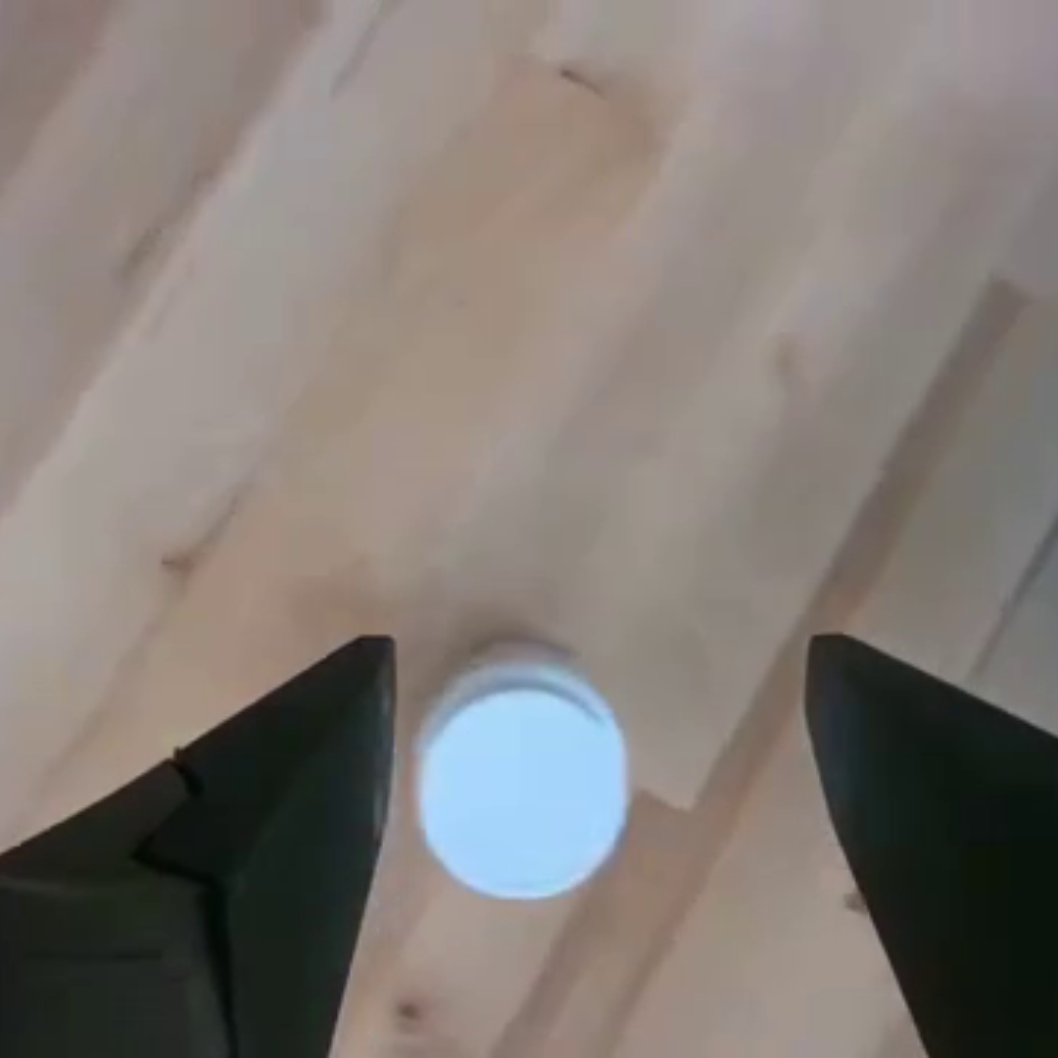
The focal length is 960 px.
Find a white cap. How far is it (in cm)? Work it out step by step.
Pixel: (521, 792)
Edges: (418, 777), (627, 777)
Apparent size = 627 - 418 = 209 px
Actual size ≈ 3.5 cm
Distance = focal length * actual size / apparent size = 960 * 3.5 / 209 = 16.1 cm
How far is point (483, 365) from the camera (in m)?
0.23
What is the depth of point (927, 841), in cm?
8.2
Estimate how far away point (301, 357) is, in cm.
23.3
